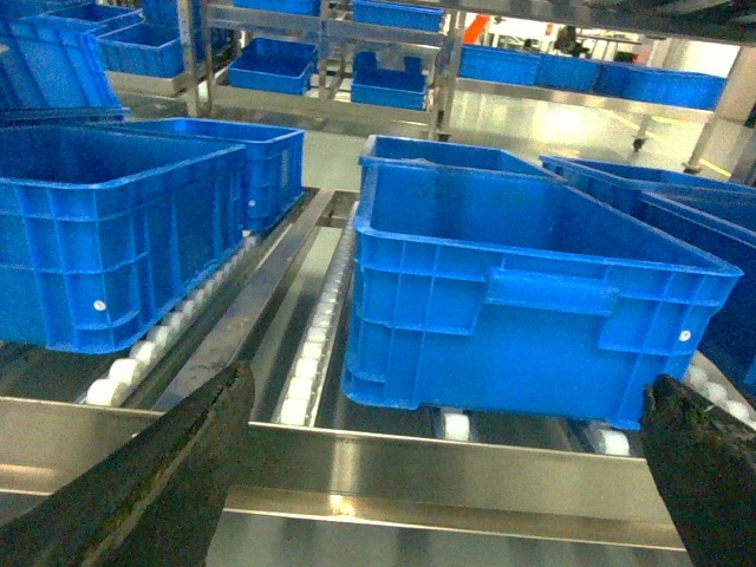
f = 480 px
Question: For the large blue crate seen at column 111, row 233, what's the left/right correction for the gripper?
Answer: Left by 0.260 m.

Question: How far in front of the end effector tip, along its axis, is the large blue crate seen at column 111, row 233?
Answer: 0.311 m.

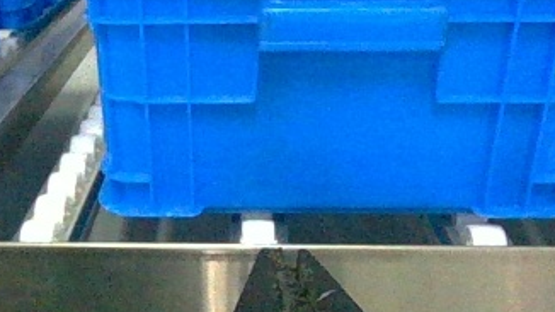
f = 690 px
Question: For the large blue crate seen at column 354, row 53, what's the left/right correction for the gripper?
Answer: Right by 0.072 m.

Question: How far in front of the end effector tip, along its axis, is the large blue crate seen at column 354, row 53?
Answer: 0.299 m.

